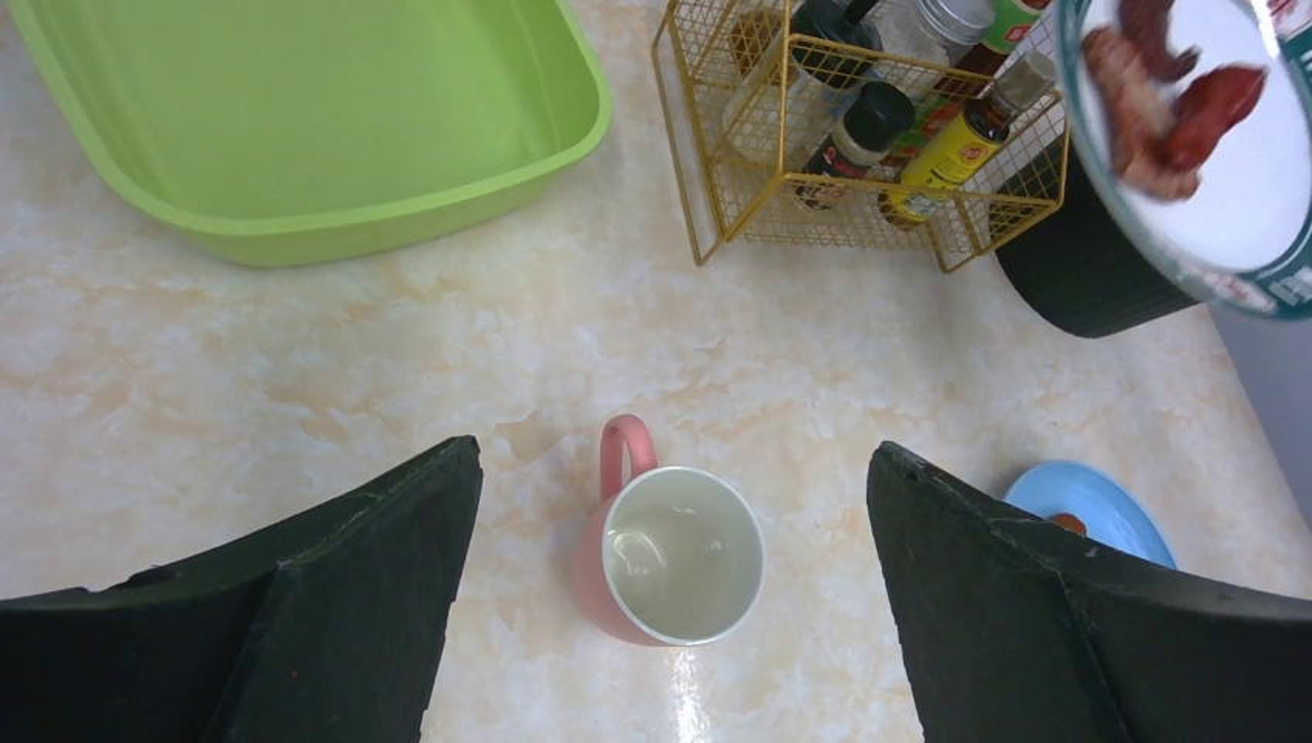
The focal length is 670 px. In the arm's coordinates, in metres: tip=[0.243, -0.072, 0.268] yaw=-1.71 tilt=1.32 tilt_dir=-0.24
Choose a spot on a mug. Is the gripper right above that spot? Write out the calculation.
Mug: pixel (667, 568)
Going straight down, the gripper lands at: (499, 591)
Gap right in the image ≈ 0.089 m
Gap up in the image ≈ 0.014 m
Image right, in the arm's axes = (cos(yaw), sin(yaw)) = (cos(-1.71), sin(-1.71)) = (-0.139, -0.990)
Image up, in the arm's axes = (-sin(yaw), cos(yaw)) = (0.990, -0.139)
Move = gap right × image right + gap up × image up = 0.089 × (-0.139, -0.990) + 0.014 × (0.990, -0.139) = (0.001, -0.090) m
Goal = tip + move = (0.243, -0.072) + (0.001, -0.090) = (0.244, -0.162) m
Length of the move = √(0.001² + (-0.090)²) = 0.090 m
Lined up (within 0.02 m)? 0.090 ≥ 0.02, so no
